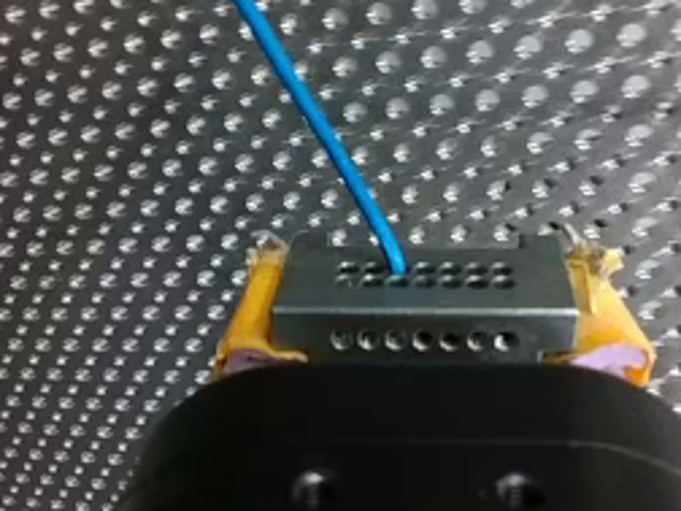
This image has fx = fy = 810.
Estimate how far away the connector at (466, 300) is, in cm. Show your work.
Physical span ≈ 4.5 cm
Opposite edges: (274, 303), (574, 299)
Span in the image = sqrt((574 - 274)^2 + (303 - 299)^2) = 300 px
Distance = focal length * physical span / span in the image = 810 * 4.5 / 300 = 12.2 cm
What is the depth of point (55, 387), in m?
0.48
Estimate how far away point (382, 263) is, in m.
0.13
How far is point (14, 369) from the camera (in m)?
0.49
